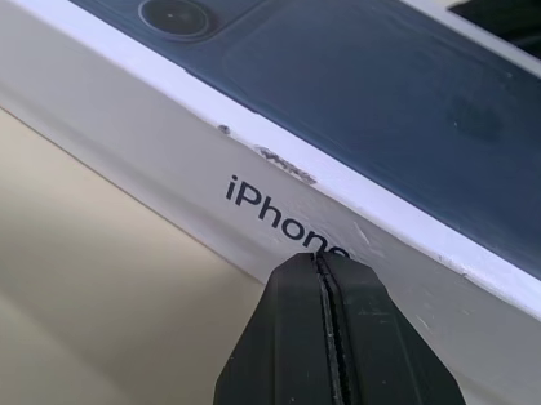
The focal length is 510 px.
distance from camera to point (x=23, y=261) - 113 mm.
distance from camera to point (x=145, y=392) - 101 mm.
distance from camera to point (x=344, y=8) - 144 mm.
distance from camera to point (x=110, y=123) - 114 mm.
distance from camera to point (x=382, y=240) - 93 mm.
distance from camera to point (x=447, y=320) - 98 mm.
